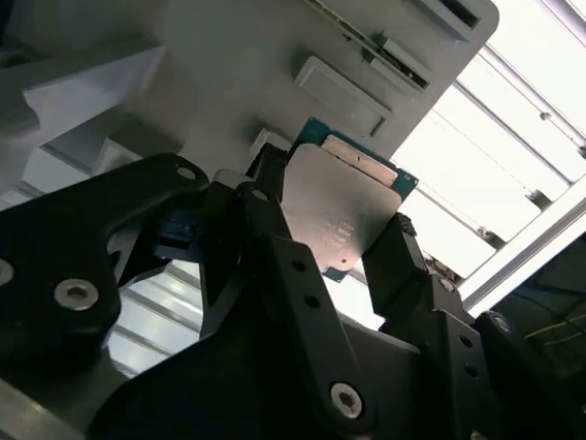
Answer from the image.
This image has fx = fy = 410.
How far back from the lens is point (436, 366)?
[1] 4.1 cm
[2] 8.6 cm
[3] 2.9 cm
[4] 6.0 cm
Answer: [2] 8.6 cm
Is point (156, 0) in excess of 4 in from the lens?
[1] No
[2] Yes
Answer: [2] Yes
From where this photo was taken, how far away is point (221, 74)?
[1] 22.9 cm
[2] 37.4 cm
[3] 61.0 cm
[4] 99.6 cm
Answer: [1] 22.9 cm
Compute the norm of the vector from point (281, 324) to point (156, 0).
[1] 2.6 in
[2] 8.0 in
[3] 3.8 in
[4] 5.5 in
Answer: [2] 8.0 in
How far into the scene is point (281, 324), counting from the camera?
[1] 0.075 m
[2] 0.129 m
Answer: [1] 0.075 m
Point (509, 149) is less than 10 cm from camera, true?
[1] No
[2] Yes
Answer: [1] No
